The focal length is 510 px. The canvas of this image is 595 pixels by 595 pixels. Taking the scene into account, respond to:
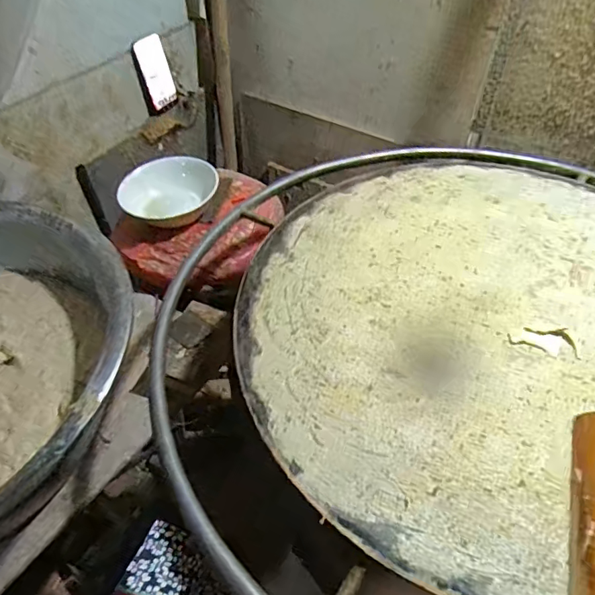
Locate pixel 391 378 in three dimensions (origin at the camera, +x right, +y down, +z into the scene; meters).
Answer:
(0.100, 0.086, 0.542)

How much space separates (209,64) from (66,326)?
81.5 centimetres

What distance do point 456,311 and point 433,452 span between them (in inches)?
7.33

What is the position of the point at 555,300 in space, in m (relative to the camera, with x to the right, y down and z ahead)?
(0.310, 0.004, 0.612)

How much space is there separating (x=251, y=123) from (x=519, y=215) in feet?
2.82

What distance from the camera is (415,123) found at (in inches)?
44.32

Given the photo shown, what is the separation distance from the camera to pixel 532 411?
1.689 feet

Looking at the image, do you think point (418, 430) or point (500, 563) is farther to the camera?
point (418, 430)

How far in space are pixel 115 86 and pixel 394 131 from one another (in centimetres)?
63.2

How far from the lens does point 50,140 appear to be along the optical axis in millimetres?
1031

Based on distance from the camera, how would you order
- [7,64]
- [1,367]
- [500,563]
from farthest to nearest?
[7,64], [1,367], [500,563]

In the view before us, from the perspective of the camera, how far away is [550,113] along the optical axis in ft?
3.10

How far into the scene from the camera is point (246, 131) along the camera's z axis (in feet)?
4.57

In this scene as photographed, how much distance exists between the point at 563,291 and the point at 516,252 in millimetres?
85

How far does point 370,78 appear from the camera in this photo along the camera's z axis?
1.13 m

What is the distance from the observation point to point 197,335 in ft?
2.67

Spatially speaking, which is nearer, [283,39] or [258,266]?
[258,266]

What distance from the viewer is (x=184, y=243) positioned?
0.91 m

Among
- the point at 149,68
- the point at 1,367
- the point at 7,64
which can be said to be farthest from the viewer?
the point at 149,68

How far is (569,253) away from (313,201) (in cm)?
35.8

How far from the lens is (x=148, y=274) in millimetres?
900

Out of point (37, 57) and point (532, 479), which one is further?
point (37, 57)

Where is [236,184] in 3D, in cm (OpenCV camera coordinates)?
(-12.4, -22.8, 102.4)
